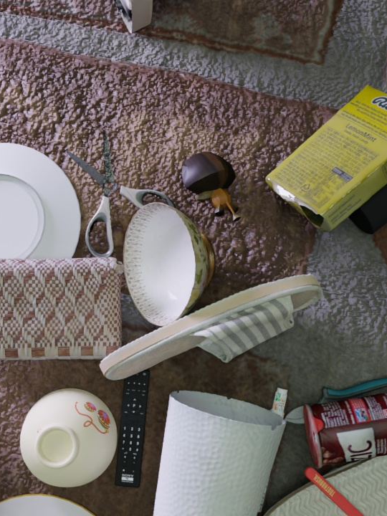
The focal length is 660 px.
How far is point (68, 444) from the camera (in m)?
0.731
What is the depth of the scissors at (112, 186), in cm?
82.9
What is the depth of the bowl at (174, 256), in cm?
77.7
